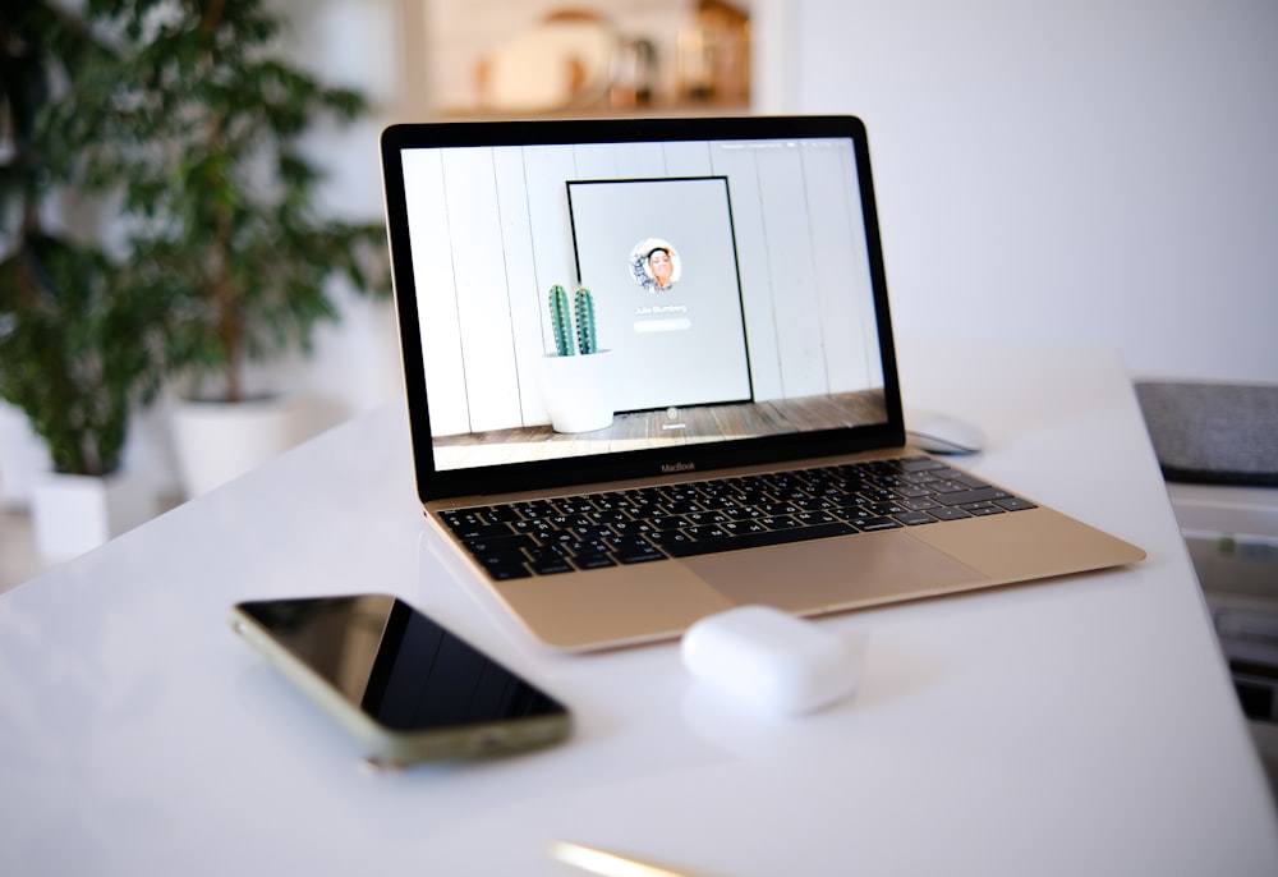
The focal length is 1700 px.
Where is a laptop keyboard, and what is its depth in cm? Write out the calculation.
Position in the image: (716, 513)
Edge pixels: (460, 538), (1028, 503)
Apparent size = √((1028 - 460)² + (538 - 503)²) = 569 px
Physical size ≈ 28.1 cm
Distance from the camera = focal length · physical size / apparent size = 1700 · 28.1 / 569 = 84.0 cm
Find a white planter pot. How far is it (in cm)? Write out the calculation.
Position in the image: (231, 439)
Edge pixels: (177, 457), (304, 414)
Apparent size = √((304 - 177)² + (457 - 414)²) = 134 px
Physical size ≈ 17.5 cm
Distance from the camera = focal length · physical size / apparent size = 1700 · 17.5 / 134 = 222.0 cm
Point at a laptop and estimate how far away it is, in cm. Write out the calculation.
Position in the image: (677, 377)
Edge pixels: (386, 188), (1132, 561)
Apparent size = √((1132 - 386)² + (561 - 188)²) = 834 px
Physical size ≈ 44.5 cm
Distance from the camera = focal length · physical size / apparent size = 1700 · 44.5 / 834 = 90.7 cm
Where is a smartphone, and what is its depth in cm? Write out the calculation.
Position in the image: (400, 679)
Edge pixels: (231, 613), (556, 740)
Apparent size = √((556 - 231)² + (740 - 613)²) = 349 px
Physical size ≈ 13.4 cm
Distance from the camera = focal length · physical size / apparent size = 1700 · 13.4 / 349 = 65.3 cm
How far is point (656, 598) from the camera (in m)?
0.738
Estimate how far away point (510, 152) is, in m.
0.917
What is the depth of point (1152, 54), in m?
2.046
